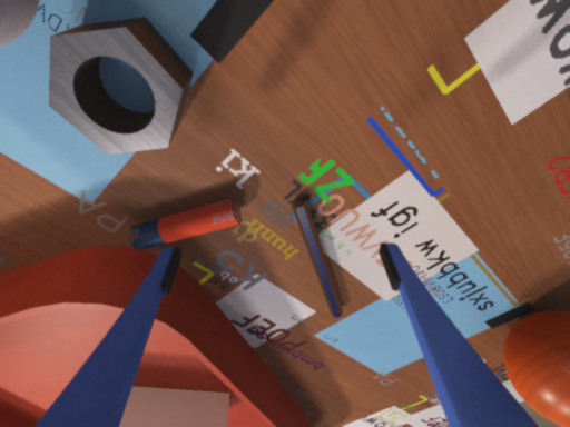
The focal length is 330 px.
To reach the tray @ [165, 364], the hand has to go left.
Projected onto the approach axis, the distance from the fingertips to the tray comes to 1.3 inches.
The side of the gripper that the ball is on is the right.
Right now, the nut is 2.8 inches from the gripper tips.
The gap from the gripper tips to point [95, 318] is around 4.9 inches.
In this image, the driver bit sits on the gripper's right.
